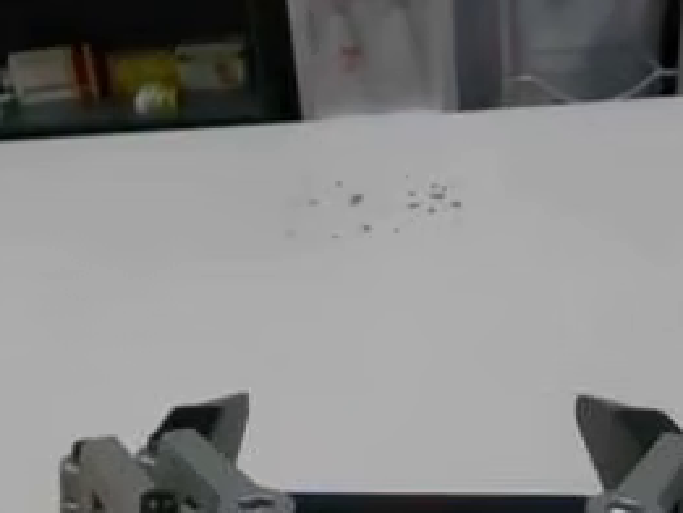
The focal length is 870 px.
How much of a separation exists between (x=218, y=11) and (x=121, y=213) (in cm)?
138.8

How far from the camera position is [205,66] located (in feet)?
6.074

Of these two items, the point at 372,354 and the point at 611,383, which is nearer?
the point at 611,383

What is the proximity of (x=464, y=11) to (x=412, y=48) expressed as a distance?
0.357 meters

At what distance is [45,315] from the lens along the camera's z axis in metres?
0.514

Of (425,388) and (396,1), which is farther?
(396,1)

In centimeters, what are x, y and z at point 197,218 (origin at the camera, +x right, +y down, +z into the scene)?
(-9.9, -2.7, 60.1)

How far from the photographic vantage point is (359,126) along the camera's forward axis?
0.710 meters

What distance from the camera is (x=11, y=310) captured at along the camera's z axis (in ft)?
1.721

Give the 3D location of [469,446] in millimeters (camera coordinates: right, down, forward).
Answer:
(56, 82, 379)

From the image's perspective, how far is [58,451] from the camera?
40.9cm

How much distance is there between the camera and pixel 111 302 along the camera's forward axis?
1.697ft

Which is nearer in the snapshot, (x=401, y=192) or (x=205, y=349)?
(x=205, y=349)

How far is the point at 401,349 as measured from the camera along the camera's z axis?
1.461 ft

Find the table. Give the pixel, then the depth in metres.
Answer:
(574, 278), 0.481 metres

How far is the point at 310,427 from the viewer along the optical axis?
1.319 ft

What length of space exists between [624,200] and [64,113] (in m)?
1.511

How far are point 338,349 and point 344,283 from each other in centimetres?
6.2
